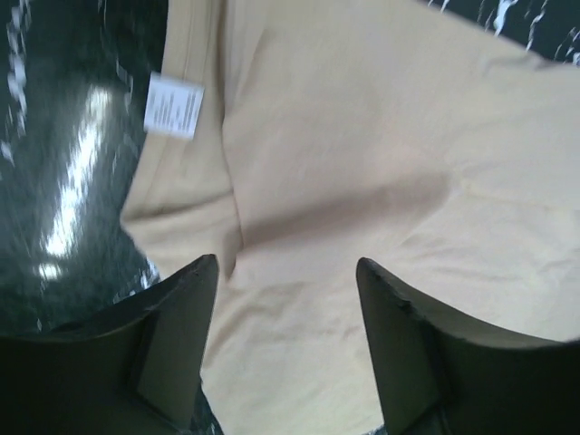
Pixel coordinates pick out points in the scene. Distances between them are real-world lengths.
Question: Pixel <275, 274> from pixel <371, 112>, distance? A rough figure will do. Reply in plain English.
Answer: ~14 cm

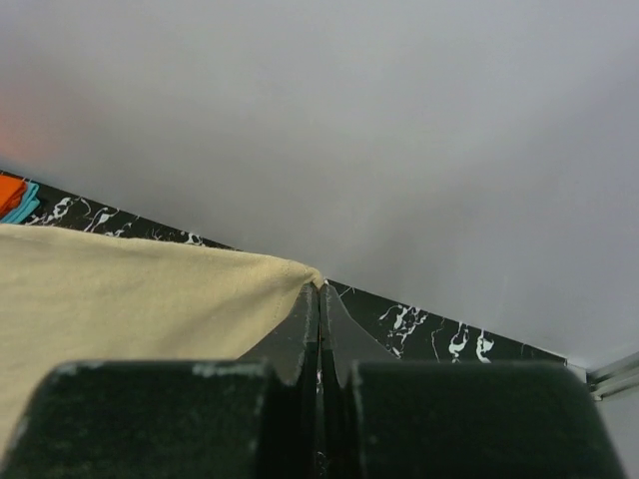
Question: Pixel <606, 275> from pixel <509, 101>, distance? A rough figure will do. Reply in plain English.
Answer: ~25 cm

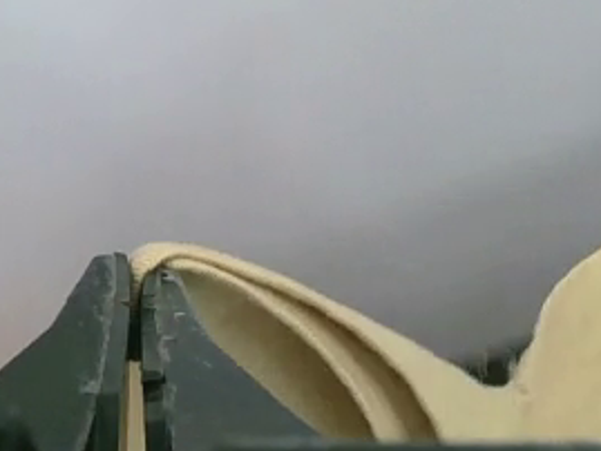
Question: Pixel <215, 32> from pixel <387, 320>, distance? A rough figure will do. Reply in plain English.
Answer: ~29 cm

